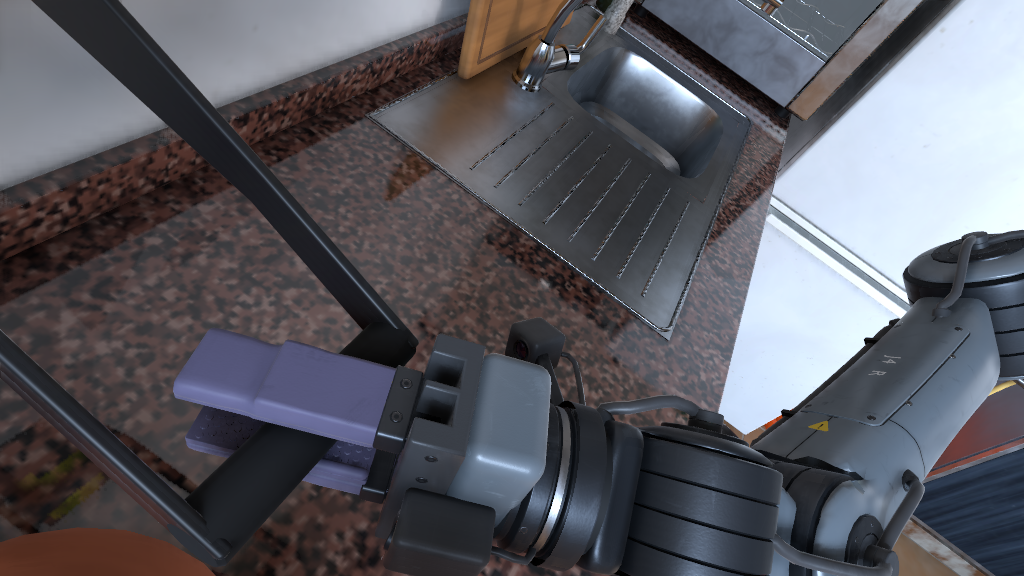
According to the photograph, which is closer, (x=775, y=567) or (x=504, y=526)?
(x=504, y=526)

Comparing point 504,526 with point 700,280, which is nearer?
point 504,526

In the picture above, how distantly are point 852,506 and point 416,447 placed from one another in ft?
0.692

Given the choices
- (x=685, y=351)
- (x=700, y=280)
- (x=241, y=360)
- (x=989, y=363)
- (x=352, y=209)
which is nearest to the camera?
(x=241, y=360)

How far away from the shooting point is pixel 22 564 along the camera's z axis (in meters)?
0.258

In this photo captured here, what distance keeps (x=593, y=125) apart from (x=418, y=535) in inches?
33.07

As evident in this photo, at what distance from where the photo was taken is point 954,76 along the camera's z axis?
109.0 cm

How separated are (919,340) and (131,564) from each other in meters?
0.481

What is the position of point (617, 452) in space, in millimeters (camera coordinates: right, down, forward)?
(44, 69, 228)

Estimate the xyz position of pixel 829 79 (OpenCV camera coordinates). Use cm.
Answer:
(71.2, -46.7, 121.9)

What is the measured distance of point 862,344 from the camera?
149.2 centimetres

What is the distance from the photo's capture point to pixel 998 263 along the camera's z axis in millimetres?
380

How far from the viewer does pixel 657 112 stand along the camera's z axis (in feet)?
4.123

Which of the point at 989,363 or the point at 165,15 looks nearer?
the point at 989,363

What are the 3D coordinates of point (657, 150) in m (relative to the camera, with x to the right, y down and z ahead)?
(0.346, -0.327, 1.294)

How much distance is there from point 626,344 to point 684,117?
78.8 centimetres

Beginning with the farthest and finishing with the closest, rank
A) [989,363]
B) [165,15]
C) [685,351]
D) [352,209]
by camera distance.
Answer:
[685,351], [352,209], [165,15], [989,363]

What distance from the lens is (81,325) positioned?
0.412 m

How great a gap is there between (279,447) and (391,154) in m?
0.527

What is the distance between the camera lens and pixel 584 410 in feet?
0.767

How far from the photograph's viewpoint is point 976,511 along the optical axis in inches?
65.71

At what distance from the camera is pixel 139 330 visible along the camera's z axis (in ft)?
1.403

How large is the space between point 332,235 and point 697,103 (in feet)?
3.112
